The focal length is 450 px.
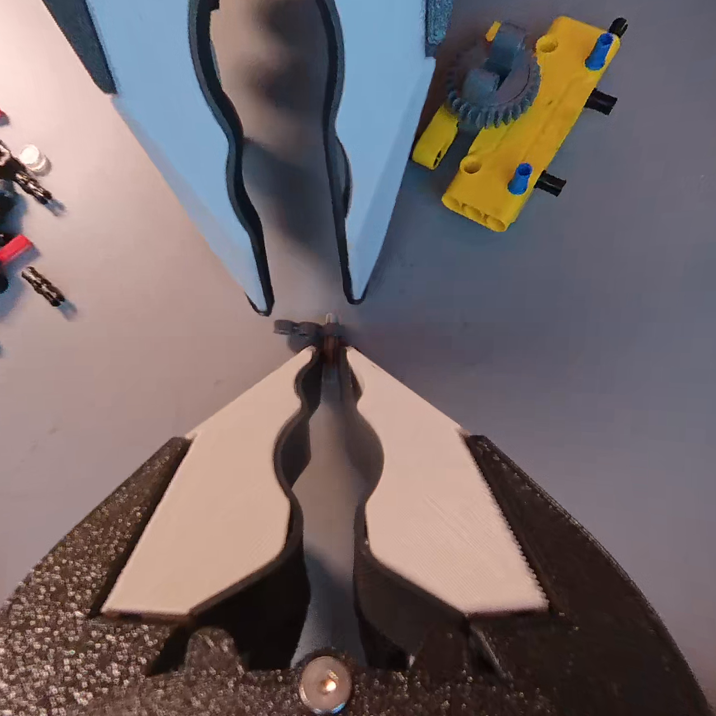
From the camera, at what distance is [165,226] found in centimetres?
16.4

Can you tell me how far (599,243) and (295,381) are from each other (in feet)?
0.393

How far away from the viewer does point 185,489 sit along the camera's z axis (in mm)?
80

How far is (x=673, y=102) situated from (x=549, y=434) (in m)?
0.127

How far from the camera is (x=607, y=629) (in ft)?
0.197

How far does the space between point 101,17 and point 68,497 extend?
5.32 inches

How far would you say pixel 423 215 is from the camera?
16.6 centimetres

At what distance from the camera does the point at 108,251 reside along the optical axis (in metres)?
0.162

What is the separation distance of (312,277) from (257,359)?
1.38 inches

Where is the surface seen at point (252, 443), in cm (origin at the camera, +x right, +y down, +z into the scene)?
(-2.2, 1.9, 9.3)

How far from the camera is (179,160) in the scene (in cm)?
11.3

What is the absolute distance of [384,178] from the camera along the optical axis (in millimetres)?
123

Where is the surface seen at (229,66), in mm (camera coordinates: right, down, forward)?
(-48, -105, 175)

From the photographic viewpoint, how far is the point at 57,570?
0.210 feet

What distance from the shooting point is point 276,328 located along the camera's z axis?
0.156 m

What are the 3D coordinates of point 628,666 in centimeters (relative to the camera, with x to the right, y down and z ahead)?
(3.5, 4.0, 5.6)
